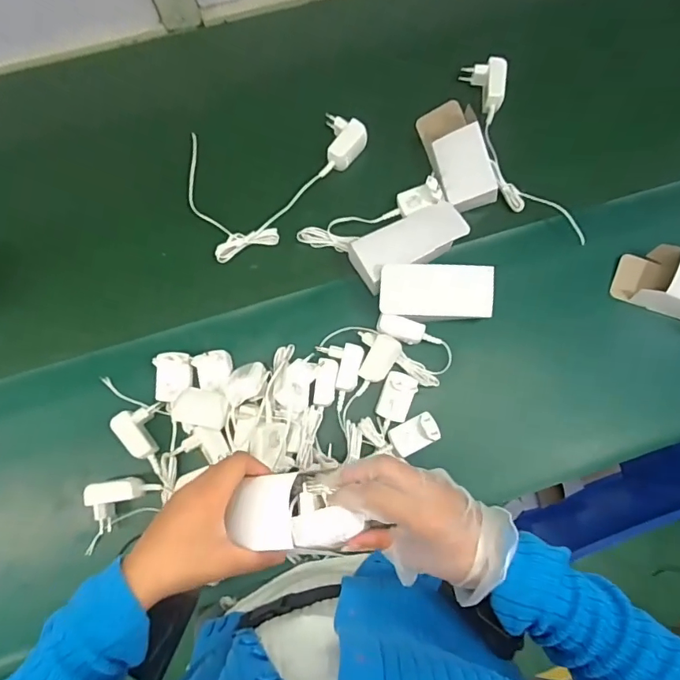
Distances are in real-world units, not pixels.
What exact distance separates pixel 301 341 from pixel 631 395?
478 mm

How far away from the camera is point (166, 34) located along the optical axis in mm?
737

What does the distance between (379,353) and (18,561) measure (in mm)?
511

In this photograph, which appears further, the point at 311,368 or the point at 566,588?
the point at 311,368

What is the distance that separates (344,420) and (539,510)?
89.2cm

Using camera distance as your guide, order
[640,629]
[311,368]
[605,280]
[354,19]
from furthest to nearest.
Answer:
[354,19] > [605,280] > [311,368] > [640,629]

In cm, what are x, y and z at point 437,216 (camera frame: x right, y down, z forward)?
(12.8, -15.8, 64.7)

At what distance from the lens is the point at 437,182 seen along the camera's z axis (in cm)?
64.4

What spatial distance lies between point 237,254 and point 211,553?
1.360ft

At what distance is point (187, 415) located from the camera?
595 mm

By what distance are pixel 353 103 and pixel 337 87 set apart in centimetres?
3.6

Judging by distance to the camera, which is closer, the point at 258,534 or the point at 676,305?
the point at 258,534

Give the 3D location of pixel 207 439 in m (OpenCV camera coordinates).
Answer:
(-0.160, 0.123, 0.599)

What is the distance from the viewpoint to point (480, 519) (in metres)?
0.348

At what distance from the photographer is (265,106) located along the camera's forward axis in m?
0.788

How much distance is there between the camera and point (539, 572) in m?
0.331

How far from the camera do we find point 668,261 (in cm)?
64.8

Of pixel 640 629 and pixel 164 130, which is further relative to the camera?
pixel 164 130

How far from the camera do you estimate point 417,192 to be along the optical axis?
666mm

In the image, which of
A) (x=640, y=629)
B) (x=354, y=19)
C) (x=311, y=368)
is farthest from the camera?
(x=354, y=19)

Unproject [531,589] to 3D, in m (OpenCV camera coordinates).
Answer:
(0.136, 0.178, 0.327)

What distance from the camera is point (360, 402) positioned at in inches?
24.75

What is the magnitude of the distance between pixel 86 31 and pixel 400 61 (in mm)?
439
